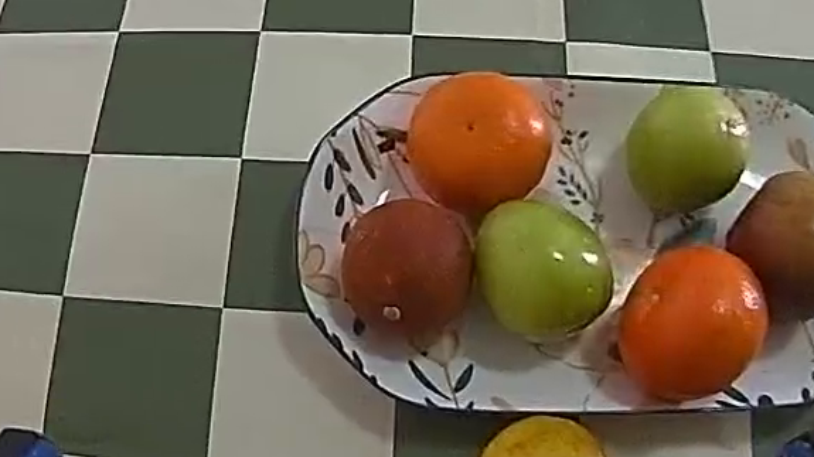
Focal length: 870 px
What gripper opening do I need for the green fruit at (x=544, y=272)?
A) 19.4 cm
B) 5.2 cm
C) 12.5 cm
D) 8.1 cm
B
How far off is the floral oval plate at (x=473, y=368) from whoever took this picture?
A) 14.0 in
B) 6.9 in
A
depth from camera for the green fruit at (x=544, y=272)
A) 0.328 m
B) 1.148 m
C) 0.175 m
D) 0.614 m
A
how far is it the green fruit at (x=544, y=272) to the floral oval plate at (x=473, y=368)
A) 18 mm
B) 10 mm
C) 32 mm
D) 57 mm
D
